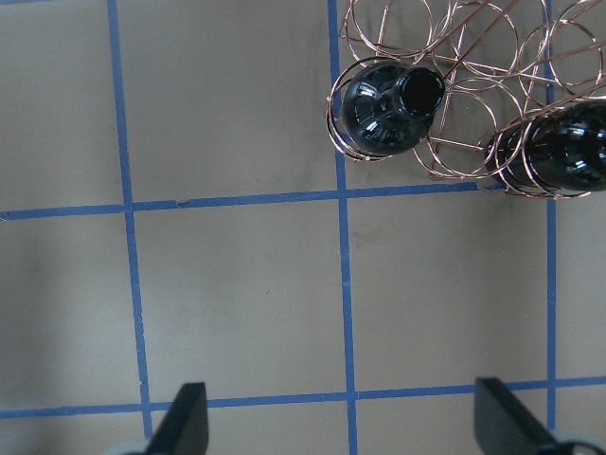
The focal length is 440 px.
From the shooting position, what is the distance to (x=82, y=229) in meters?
0.511

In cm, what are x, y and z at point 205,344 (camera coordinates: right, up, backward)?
(-11.7, -13.9, -52.3)

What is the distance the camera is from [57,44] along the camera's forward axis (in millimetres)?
491

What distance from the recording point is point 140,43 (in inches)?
19.30

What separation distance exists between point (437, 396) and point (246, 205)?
12.67 inches

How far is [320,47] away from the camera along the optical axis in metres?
0.490

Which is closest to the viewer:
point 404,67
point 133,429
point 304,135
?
point 404,67

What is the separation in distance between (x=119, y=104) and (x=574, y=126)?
17.75 inches

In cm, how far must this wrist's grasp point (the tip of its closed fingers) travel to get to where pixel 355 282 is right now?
35.8

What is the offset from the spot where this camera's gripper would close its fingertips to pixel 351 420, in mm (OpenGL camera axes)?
(45, -174, -370)

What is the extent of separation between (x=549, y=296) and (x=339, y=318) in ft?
0.812

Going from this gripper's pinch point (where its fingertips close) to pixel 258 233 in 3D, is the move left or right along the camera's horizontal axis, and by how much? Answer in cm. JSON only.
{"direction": "left", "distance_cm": 6.5}

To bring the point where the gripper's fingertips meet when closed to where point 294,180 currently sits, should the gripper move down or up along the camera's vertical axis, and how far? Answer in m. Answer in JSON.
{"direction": "up", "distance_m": 0.111}

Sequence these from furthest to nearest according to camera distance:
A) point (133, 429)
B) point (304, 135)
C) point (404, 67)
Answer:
point (133, 429) > point (304, 135) > point (404, 67)

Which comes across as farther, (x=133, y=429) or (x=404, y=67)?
(x=133, y=429)

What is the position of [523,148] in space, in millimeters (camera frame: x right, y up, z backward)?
(196, 71, -395)

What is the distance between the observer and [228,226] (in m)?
0.510

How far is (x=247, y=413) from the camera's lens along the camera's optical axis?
531 mm

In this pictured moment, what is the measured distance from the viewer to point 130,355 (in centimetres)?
52.5

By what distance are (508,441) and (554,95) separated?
482mm

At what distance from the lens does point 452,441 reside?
532 mm

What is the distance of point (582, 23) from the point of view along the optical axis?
486 millimetres

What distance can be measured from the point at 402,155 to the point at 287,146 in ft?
0.432

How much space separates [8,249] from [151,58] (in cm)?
28.0

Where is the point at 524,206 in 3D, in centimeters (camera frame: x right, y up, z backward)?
(25.1, 2.5, -50.5)

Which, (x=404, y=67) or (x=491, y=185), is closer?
(x=404, y=67)

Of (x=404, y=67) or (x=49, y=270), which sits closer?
(x=404, y=67)
